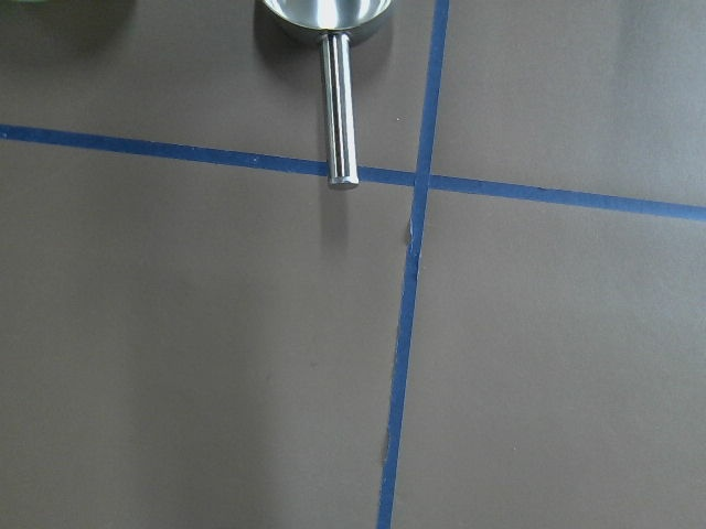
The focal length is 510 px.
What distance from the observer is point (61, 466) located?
0.348 meters

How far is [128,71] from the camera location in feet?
1.139

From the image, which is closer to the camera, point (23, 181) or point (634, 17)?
point (23, 181)

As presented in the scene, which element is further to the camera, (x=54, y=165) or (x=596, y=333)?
(x=596, y=333)

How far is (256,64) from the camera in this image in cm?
35.2

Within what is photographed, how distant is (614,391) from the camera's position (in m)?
0.371

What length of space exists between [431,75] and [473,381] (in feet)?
0.720

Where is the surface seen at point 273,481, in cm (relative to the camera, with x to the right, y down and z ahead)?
(-5.7, 15.3, 35.7)

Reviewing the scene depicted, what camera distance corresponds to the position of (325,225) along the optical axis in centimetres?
35.7

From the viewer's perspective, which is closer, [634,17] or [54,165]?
[54,165]

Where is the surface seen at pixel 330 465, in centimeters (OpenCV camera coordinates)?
(-1.7, 14.3, 35.9)

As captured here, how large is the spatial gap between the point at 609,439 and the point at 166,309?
13.02 inches

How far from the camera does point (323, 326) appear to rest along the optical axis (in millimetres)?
358

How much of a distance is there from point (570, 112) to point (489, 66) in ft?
0.222

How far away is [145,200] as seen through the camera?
0.349 metres

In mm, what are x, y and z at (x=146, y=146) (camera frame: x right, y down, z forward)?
(-142, -80, 348)

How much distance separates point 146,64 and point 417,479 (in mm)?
346

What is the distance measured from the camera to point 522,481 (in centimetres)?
36.8

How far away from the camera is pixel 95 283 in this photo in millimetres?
348

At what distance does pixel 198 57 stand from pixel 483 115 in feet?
0.665

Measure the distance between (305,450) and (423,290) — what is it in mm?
140
